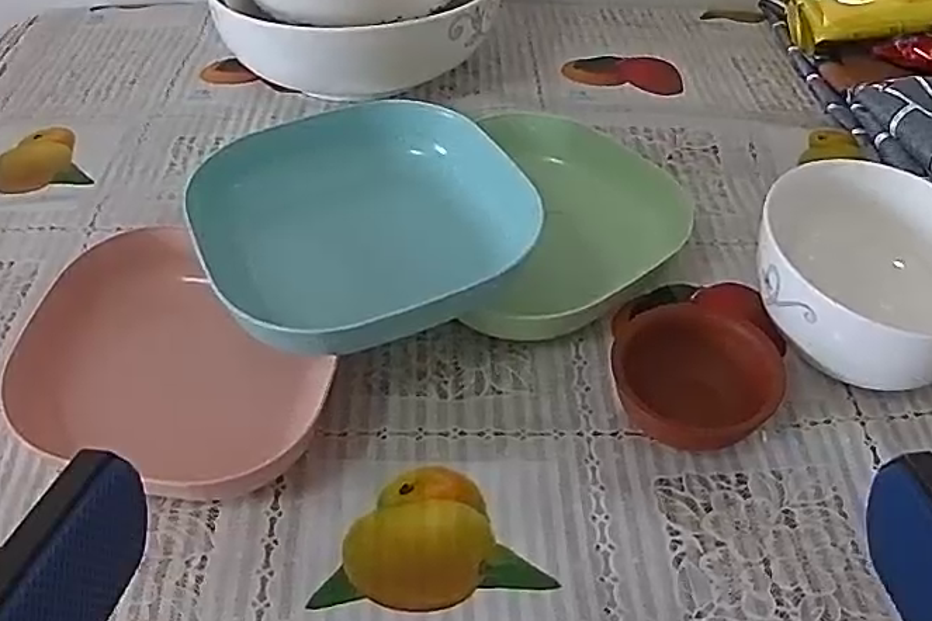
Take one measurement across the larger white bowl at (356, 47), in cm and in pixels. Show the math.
True size ≈ 16.7 cm
Opposite edges: (218, 35), (492, 22)
Size in pixels = sqrt((492 - 218)^2 + (35 - 22)^2) = 274 px
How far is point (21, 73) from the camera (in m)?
0.56
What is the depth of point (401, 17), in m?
0.51
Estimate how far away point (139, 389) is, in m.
0.34
